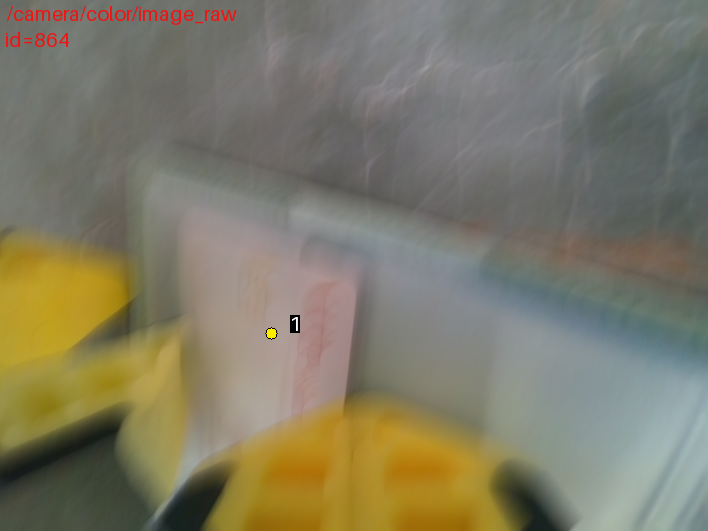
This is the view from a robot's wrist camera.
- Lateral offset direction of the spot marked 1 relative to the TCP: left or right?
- Left
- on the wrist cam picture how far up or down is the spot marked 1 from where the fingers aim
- Up: 1.3 centimeters
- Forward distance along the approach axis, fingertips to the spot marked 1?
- 1.6 centimeters
